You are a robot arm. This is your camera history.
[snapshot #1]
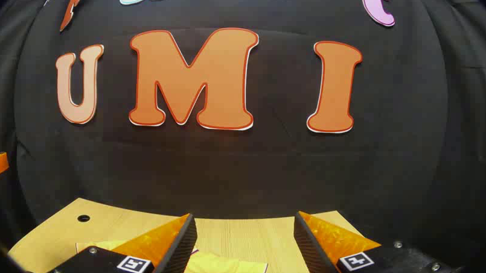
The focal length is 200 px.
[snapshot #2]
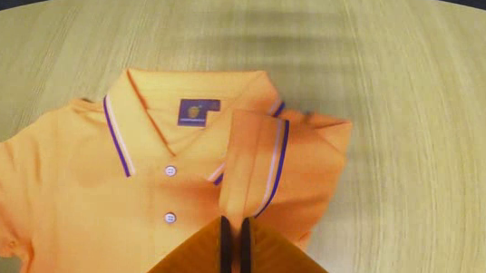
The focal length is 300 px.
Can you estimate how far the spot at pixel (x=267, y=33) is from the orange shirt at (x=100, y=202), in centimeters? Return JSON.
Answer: {"value_cm": 27.4}
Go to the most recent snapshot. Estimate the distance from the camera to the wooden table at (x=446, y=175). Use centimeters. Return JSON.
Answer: {"value_cm": 24.5}
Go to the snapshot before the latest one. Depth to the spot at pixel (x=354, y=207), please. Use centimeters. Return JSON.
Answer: {"value_cm": 64.9}
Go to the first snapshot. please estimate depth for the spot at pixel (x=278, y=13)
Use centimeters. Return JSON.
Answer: {"value_cm": 43.4}
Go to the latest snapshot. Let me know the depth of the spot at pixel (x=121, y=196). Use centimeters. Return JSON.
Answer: {"value_cm": 24.7}
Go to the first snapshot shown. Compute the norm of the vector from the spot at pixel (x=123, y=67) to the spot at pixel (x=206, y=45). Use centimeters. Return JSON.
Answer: {"value_cm": 25.7}
